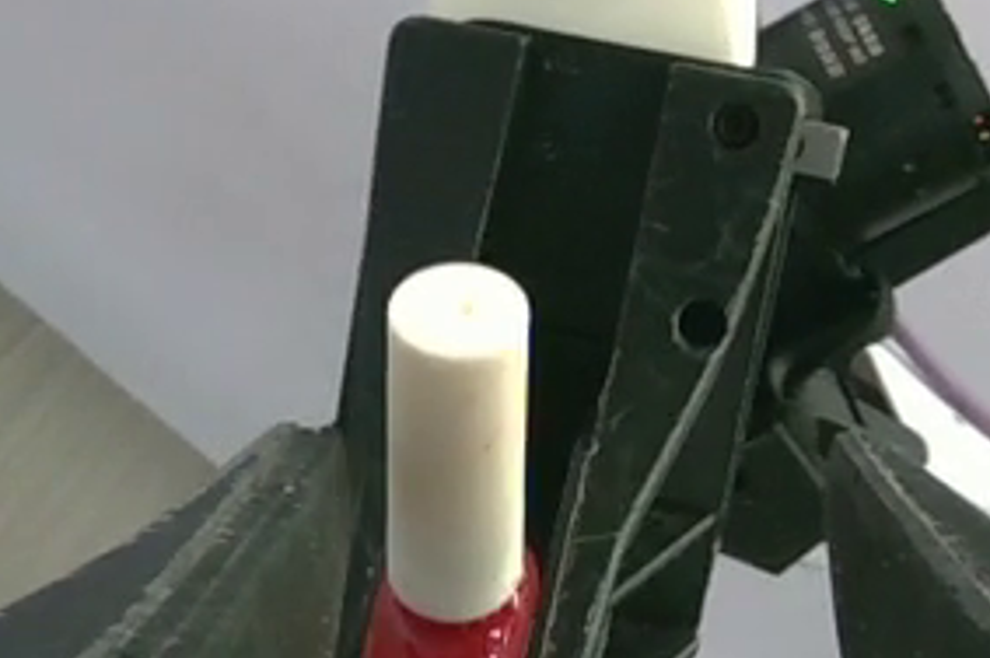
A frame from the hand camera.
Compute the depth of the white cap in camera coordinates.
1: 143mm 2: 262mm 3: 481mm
1: 143mm
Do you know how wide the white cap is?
14mm
